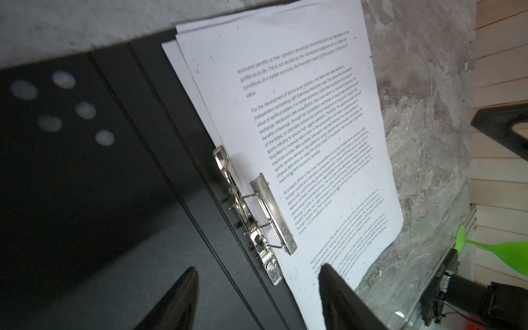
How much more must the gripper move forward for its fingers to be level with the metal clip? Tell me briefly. Around 4.7 cm to go.
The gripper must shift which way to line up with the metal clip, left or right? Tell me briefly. Right for the metal clip.
